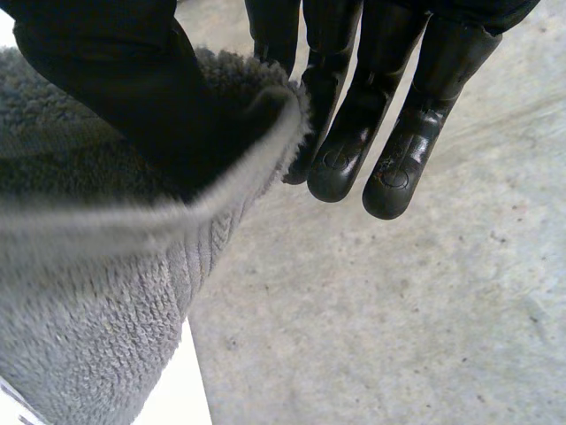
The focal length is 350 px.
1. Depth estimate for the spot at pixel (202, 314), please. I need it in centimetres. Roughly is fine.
Maybe 67 cm.
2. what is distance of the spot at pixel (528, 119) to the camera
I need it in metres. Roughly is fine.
0.59 m or so.
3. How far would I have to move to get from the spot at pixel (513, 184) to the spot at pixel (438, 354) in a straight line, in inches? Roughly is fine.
It's about 12 in.
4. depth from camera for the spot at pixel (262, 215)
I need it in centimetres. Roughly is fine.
68 cm.
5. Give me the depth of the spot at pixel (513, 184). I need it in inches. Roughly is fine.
The camera is 23 in from the spot at pixel (513, 184).
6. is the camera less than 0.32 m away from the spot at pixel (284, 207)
No
